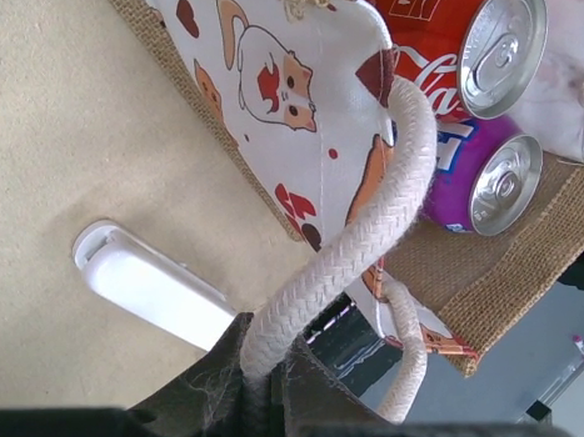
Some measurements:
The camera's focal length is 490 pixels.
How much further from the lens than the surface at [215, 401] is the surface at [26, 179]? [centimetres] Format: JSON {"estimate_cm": 14.9}
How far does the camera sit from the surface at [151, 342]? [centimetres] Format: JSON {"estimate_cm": 30.6}
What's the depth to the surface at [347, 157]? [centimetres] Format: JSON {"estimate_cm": 13.5}
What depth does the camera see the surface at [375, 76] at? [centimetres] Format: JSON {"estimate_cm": 10.9}
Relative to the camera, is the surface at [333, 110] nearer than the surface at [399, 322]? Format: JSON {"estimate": true}
